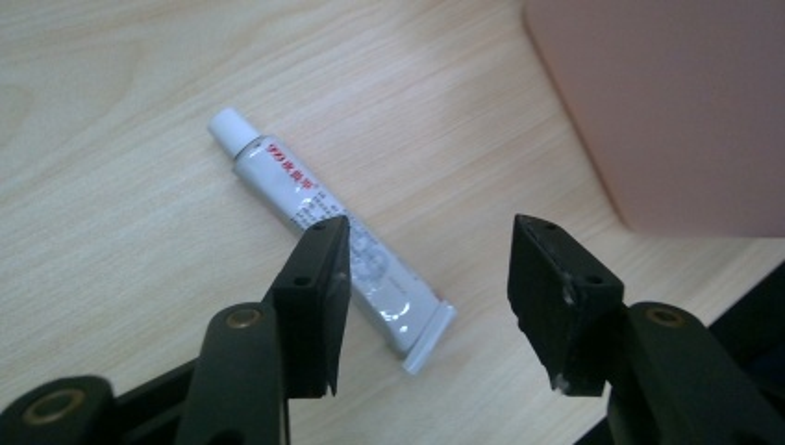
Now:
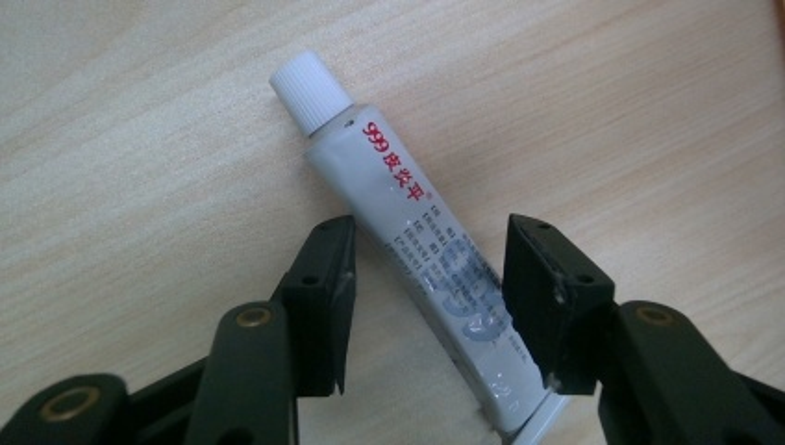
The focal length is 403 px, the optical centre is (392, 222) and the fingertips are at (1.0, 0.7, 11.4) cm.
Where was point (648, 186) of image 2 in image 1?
[482, 172]
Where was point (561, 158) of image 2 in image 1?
[418, 158]
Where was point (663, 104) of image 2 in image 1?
[482, 119]
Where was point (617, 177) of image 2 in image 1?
[459, 168]
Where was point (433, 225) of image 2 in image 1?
[321, 204]
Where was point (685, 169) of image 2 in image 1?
[505, 160]
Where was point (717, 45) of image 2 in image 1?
[508, 82]
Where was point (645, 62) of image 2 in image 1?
[464, 94]
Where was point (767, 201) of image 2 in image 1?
[566, 177]
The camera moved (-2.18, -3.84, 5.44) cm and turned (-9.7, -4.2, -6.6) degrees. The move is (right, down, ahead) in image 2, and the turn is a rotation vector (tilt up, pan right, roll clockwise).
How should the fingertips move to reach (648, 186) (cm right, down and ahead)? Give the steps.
Same point in image 1: (482, 172)
Lens distortion: small
Without the rotation = (482, 172) rotated by (9.7, 4.2, 6.6) degrees = (527, 112)
Shift in x = 527 - 648 = -121 px
Pixels from centre = 527 - 392 = 135 px
Depth = (focal length · move right - pixels from centre · move ahead) / shift = (403 · (-2.18) - 135 · 5.44) / (-121) = (-878.54 - 734.4) / (-121) = -1612.94 / (-121) = 13.3 cm
Right of the camera = (x - centre x) · depth / focal length = (648 - 392) · 13.3 / 403 = 8.4 cm
Down from the camera = (y - centre y) · depth / focal length = (186 - 222) · 13.3 / 403 = -1.2 cm
From the fingertips = (right, down, depth) - fingertips = (8.4, -1.2, 13.3) - (1.0, 0.7, 11.4) = (7.4, -1.9, 1.9) cm
Is that point where the fingertips would close? no
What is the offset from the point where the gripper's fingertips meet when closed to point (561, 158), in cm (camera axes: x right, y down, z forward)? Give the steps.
Same point in image 1: (418, 158)
Lens distortion: small
Without the rotation = (418, 158) rotated by (9.7, 4.2, 6.6) degrees = (461, 90)
Shift in x = 461 - 561 = -100 px
Pixels from centre = 461 - 392 = 69 px
Depth = (focal length · move right - pixels from centre · move ahead) / shift = (403 · (-2.18) - 69 · 5.44) / (-100) = (-878.54 - 375.36) / (-100) = -1253.9 / (-100) = 12.5 cm
Right of the camera = (x - centre x) · depth / focal length = (561 - 392) · 12.5 / 403 = 5.2 cm
Down from the camera = (y - centre y) · depth / focal length = (158 - 222) · 12.5 / 403 = -2.0 cm
From the fingertips = (right, down, depth) - fingertips = (5.2, -2.0, 12.5) - (1.0, 0.7, 11.4) = (4.2, -2.7, 1.1) cm
Is that point where the fingertips would close? no
